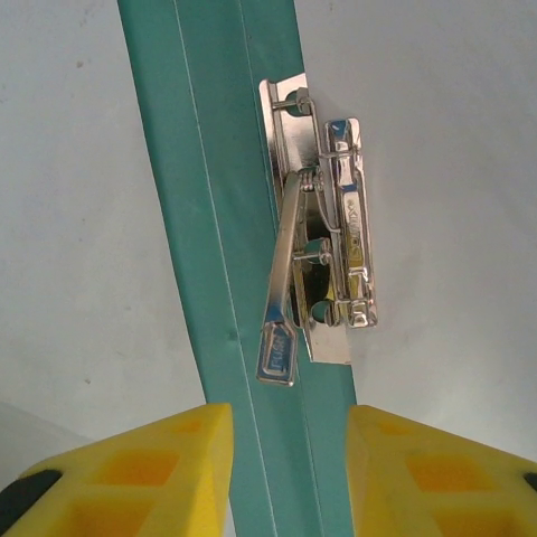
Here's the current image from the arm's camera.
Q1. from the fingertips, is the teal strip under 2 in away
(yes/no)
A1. No.

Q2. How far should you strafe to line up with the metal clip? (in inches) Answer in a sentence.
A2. It's 0.4 in to the right.

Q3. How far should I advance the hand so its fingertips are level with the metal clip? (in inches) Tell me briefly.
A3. Roughly 2.6 in ahead of the tips.

